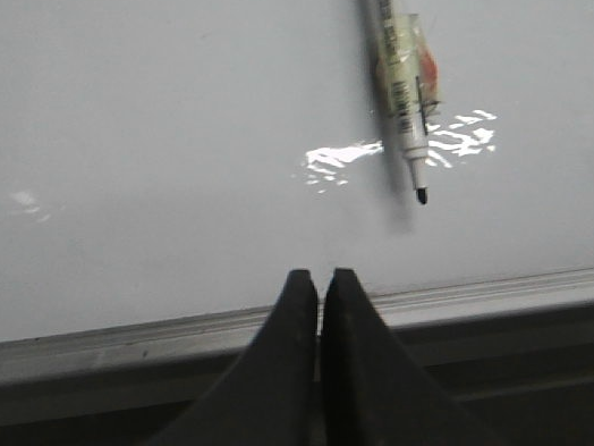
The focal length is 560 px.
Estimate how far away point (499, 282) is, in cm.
27.7
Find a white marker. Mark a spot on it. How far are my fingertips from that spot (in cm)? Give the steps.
Where the fingertips would meet: at (319, 309), depth ≈ 11.6 cm
White marker: at (400, 62), depth ≈ 25.3 cm
Ahead = object depth - fingertip depth = 25.3 - 11.6 = 13.7 cm
Right of the fingertips ≈ 3.6 cm
Down from the fingertips ≈ -7.3 cm
Total distance = √(ahead² + right² + down²) = √(13.7² + 3.6² + (-7.3)²) = 15.9 cm
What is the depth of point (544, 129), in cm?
28.2
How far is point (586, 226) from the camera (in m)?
0.281
